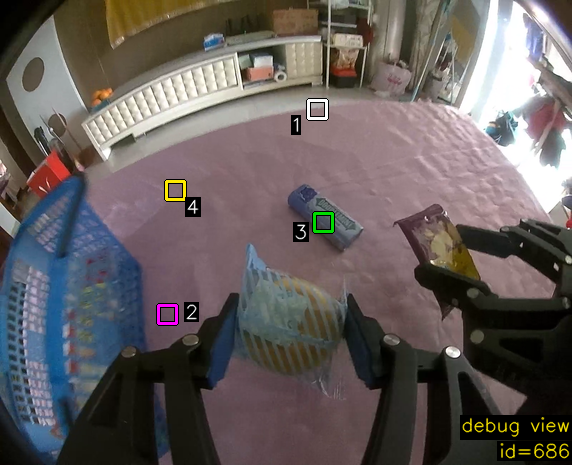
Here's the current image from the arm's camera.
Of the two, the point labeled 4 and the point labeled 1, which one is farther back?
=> Of the point labeled 4 and the point labeled 1, the one farther from the camera is the point labeled 1.
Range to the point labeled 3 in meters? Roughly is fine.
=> From the viewpoint of this photo, the point labeled 3 is 0.20 m away.
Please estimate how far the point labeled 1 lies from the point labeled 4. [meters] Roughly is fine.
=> A string stretched from the point labeled 1 to the point labeled 4 would measure 0.27 m.
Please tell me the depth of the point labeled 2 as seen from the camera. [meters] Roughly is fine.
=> The camera is separated from the point labeled 2 by 0.18 m.
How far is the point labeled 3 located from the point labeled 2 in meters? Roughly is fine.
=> The estimated distance from the point labeled 2 to the point labeled 3 is 0.18 m.
